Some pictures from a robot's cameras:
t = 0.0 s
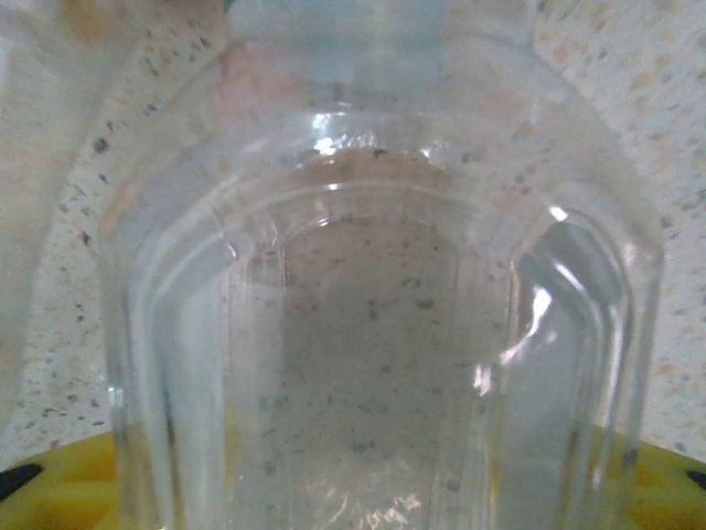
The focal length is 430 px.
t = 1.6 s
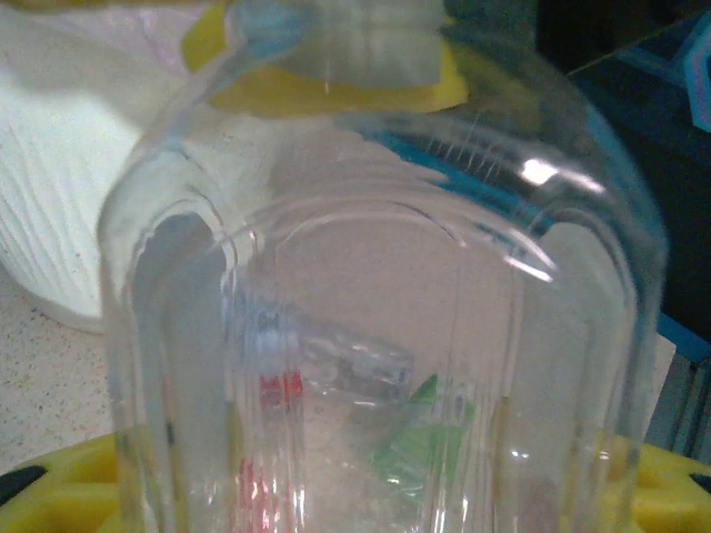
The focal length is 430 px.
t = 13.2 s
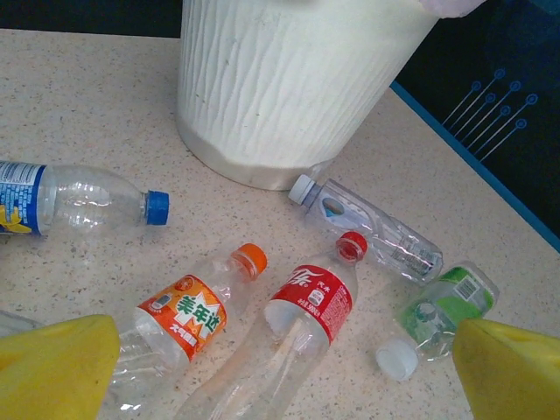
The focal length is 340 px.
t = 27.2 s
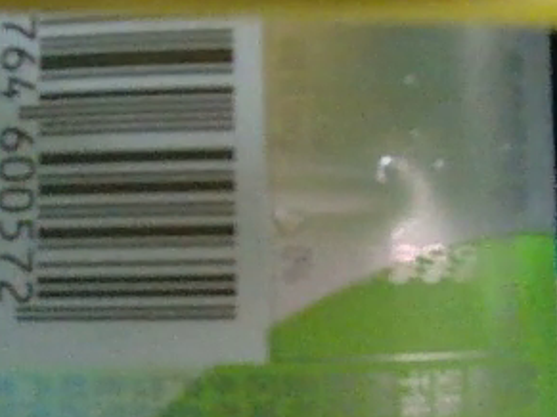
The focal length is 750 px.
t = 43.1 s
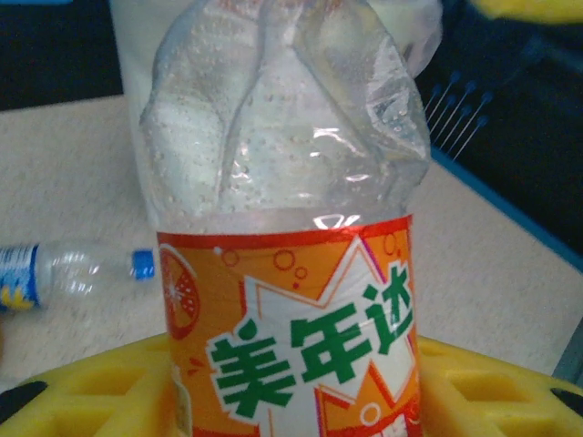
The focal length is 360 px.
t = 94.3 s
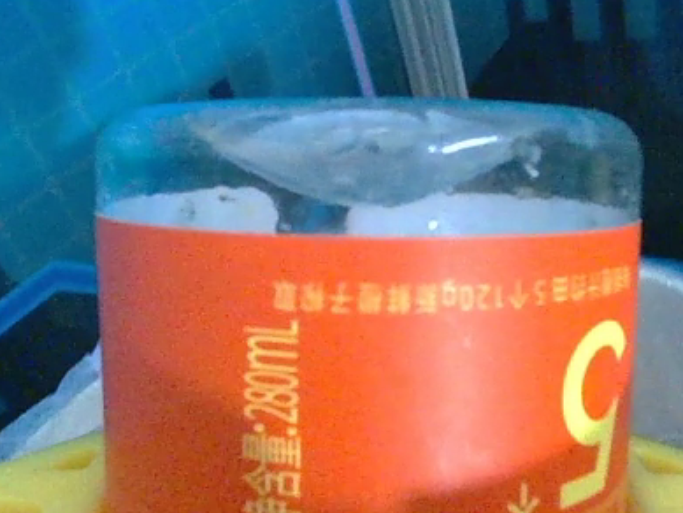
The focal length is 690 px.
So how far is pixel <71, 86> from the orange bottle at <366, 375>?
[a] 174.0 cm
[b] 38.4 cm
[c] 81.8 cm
b
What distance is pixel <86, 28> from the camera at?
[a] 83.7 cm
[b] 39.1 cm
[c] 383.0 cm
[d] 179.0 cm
b
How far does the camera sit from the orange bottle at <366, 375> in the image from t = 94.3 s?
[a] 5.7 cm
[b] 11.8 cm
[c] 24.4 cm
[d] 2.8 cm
a
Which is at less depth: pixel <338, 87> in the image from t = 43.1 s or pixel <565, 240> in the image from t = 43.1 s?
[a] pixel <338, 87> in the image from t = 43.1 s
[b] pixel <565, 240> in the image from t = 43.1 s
a
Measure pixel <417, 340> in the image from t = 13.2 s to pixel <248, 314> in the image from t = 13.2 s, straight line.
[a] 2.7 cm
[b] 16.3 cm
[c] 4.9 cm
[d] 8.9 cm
b
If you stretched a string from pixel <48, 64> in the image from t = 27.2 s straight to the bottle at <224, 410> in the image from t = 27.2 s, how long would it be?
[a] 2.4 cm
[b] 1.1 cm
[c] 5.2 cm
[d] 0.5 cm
a
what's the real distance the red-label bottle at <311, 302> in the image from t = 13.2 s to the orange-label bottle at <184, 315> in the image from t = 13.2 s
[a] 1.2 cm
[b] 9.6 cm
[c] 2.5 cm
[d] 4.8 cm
b
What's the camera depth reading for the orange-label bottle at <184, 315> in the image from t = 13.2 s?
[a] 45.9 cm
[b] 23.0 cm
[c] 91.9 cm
b
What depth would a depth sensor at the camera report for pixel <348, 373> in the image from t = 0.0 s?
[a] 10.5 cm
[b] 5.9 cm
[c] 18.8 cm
a
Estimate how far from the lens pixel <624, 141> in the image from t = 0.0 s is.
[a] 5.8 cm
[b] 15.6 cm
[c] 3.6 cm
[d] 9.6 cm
d
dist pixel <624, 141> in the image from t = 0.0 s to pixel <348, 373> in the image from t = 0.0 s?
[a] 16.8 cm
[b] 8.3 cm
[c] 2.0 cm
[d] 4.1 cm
b
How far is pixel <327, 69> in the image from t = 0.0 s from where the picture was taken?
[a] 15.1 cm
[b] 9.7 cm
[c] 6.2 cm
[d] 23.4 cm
b
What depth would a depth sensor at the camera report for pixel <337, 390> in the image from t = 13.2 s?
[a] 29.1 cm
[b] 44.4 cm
a
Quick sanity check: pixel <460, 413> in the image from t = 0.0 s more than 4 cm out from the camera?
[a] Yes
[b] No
a
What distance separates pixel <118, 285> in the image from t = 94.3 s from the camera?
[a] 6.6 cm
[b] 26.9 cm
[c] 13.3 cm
a
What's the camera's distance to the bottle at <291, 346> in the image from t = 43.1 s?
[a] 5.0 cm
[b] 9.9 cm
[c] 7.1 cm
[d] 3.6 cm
a
